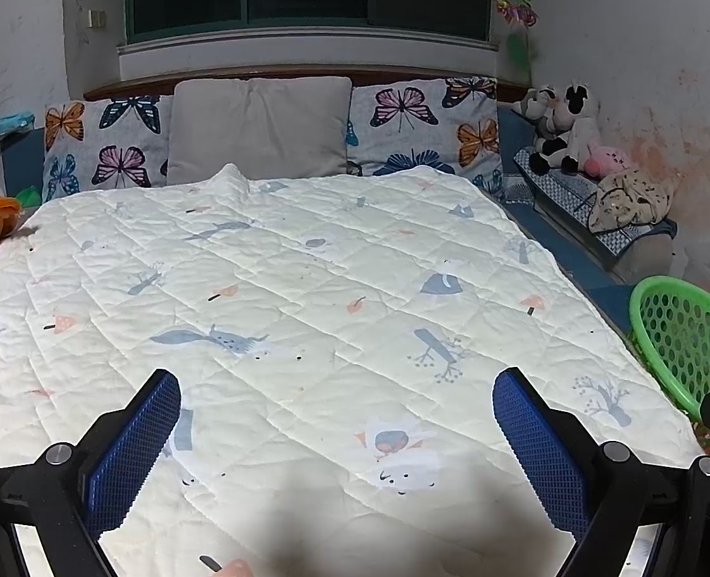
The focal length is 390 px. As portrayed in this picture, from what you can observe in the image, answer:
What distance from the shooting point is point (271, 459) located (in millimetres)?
225

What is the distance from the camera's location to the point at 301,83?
1.092 metres

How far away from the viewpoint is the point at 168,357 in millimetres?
289

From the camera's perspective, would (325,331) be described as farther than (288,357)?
Yes

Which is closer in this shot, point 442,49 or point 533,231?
point 533,231

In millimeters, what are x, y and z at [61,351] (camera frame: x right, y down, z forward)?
(-264, 62, 276)

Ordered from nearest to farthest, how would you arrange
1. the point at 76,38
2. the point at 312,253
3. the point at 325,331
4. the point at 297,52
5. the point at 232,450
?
the point at 232,450 < the point at 325,331 < the point at 312,253 < the point at 76,38 < the point at 297,52

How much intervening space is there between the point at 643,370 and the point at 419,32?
2.019 m

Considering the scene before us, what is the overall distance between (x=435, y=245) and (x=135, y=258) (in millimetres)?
358

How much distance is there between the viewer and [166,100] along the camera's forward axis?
1.053 meters

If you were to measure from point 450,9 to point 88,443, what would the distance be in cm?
235.5

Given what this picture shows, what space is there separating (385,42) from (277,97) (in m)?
0.991

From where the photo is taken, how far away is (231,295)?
0.358 m

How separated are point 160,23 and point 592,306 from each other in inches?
89.00

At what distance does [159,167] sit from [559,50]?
5.453 feet

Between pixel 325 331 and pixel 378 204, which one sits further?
pixel 378 204

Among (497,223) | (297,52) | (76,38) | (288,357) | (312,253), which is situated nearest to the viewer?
(288,357)

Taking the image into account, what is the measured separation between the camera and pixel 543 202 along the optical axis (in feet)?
4.247

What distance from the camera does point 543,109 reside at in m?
1.247

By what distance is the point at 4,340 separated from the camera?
0.891 ft

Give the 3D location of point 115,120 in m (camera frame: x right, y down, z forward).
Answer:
(-0.761, -0.527, 0.986)

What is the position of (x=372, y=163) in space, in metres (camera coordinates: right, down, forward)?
(0.057, -0.391, 1.180)

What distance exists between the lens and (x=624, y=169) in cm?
100.3
